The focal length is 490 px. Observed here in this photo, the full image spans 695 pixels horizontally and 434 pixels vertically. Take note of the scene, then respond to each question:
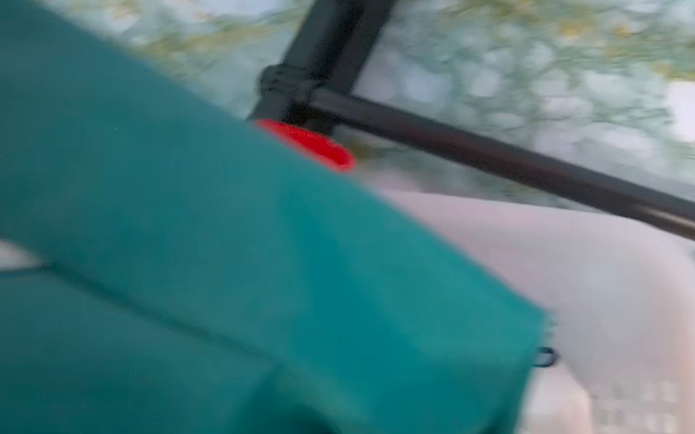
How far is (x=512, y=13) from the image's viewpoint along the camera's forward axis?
33.2cm

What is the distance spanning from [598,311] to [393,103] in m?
0.195

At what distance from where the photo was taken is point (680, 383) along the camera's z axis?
148 millimetres

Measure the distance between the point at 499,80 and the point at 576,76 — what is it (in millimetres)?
52

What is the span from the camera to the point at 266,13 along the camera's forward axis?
0.383 meters

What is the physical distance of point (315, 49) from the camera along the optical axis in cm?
32.1

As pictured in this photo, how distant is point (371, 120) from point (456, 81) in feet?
0.229

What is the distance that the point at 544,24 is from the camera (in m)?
0.322

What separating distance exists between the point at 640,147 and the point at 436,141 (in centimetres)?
13.0

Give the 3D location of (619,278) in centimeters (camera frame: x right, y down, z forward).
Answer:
(10.8, 2.3, 17.5)

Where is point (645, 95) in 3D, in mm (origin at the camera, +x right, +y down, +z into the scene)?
(194, -75, 283)

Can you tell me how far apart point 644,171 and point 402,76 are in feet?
0.564

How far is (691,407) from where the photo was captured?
0.469 ft

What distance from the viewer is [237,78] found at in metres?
0.369

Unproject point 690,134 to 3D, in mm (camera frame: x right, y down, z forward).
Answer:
(215, -50, 266)

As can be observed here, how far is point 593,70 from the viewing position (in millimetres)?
300

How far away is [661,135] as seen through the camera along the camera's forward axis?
27.1cm
